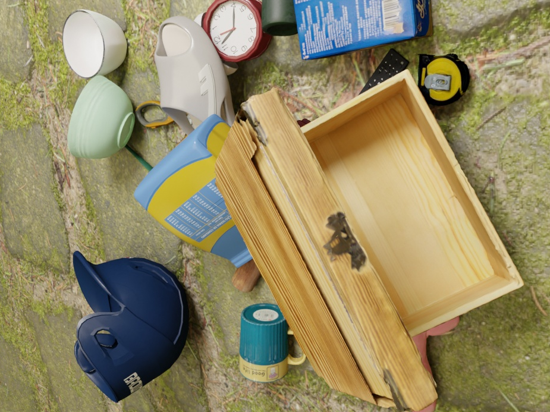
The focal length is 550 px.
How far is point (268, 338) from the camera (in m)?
0.867
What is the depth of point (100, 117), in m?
0.927
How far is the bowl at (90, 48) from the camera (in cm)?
96.8
